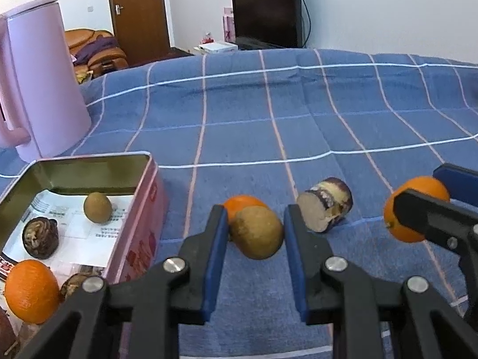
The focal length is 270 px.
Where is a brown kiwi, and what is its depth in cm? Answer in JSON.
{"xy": [256, 232], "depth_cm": 11.3}
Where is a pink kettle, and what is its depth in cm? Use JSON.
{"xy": [28, 76], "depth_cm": 24.5}
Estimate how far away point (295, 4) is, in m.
1.46
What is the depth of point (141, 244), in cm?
15.9
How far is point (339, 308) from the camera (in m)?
0.06
